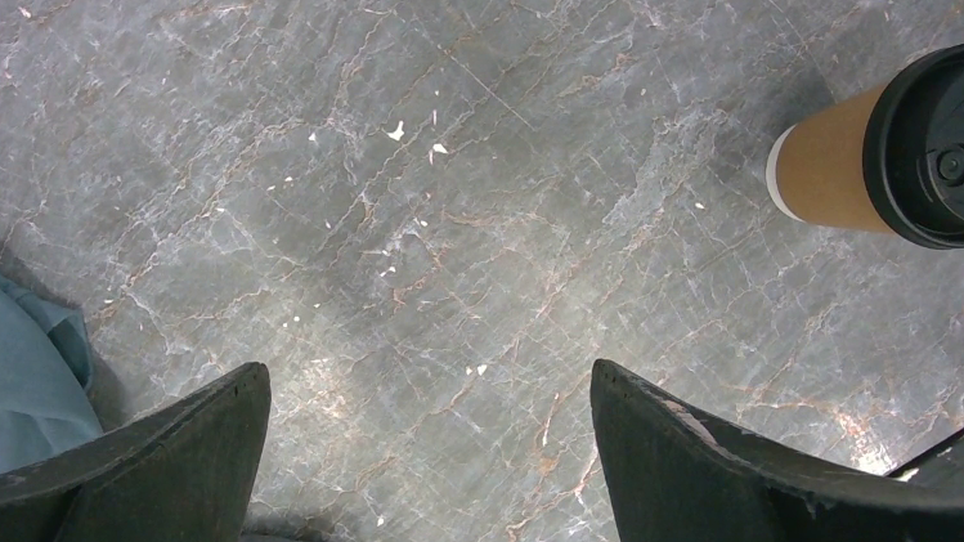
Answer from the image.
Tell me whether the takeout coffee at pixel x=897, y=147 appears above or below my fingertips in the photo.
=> above
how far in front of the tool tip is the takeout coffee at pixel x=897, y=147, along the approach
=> 12.1 centimetres
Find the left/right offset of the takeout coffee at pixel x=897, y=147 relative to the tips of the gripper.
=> 20.2 centimetres to the right
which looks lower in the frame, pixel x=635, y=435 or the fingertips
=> pixel x=635, y=435
